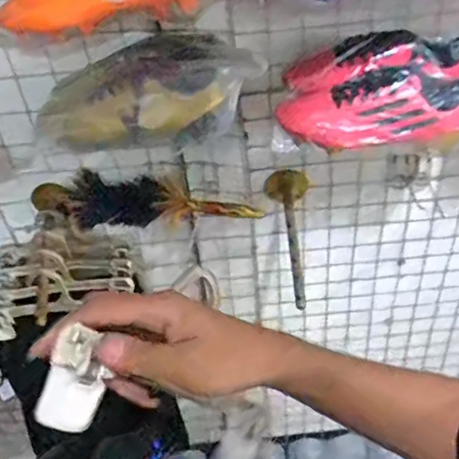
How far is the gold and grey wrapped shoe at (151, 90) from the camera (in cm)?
74.4
